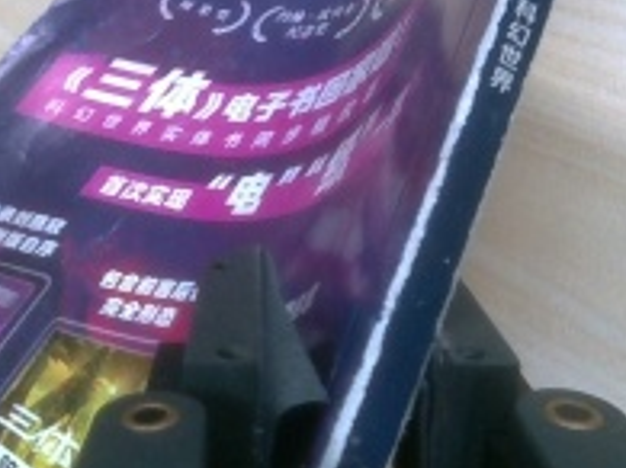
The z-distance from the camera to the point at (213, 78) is 19.1 cm.
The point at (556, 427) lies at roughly 7.0 cm from the camera.
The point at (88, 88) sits 19.7 cm from the camera.
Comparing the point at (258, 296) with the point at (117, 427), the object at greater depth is the point at (258, 296).
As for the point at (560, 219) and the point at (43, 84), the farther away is the point at (43, 84).
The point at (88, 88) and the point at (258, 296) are 13.2 cm apart.
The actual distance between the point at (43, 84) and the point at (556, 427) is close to 17.8 cm.
